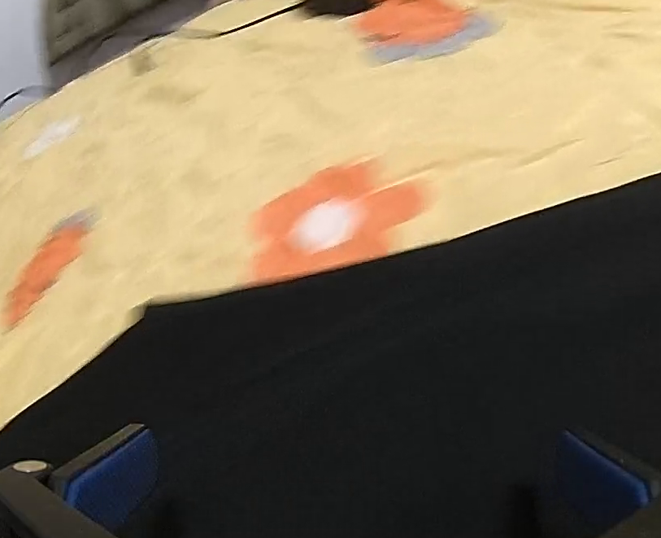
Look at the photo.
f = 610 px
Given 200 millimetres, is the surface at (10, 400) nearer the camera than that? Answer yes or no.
No
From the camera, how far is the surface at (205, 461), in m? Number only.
0.209
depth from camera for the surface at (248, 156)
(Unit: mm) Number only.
379
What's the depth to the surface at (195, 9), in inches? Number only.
40.5
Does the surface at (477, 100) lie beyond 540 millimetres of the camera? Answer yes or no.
No
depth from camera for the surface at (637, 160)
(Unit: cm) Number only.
25.6
